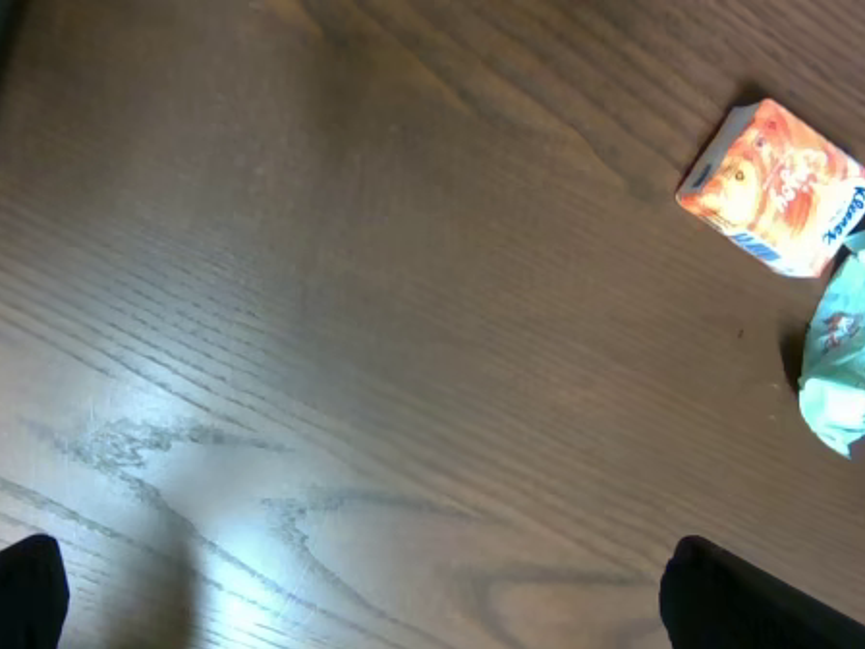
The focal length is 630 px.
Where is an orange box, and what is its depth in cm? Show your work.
Pixel: (779, 190)
Edges: (713, 144), (845, 235)
Size in pixels = √((845 − 713)² + (235 − 144)²) = 160 px
Real size ≈ 7.4 cm
Depth = focal length × real size ÷ size in pixels = 630 × 7.4 ÷ 160 = 29.1 cm
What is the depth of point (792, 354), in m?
0.333
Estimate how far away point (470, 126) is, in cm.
28.6
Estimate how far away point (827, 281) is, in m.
0.325
